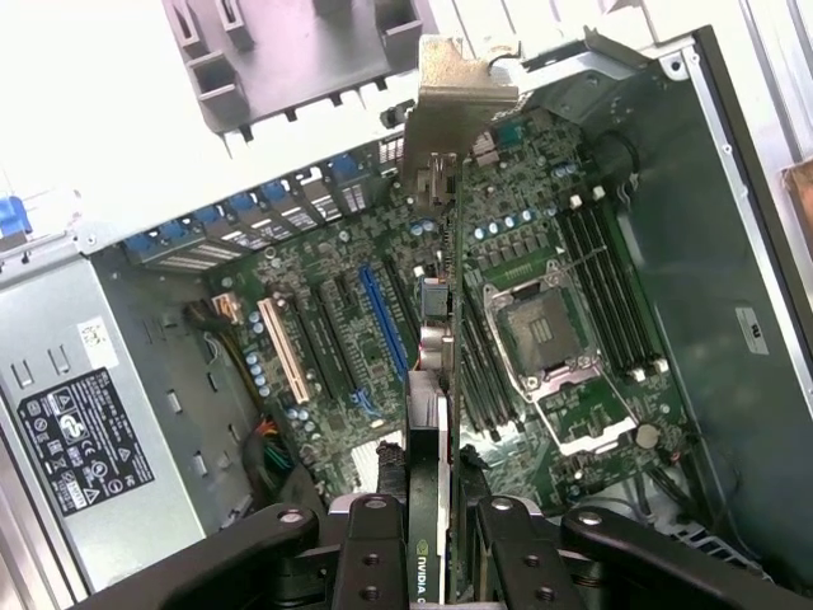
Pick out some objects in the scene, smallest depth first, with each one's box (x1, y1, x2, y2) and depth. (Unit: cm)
1. green motherboard: [208, 111, 686, 510]; 40.7 cm
2. gray plastic panel: [164, 0, 436, 133]; 40.9 cm

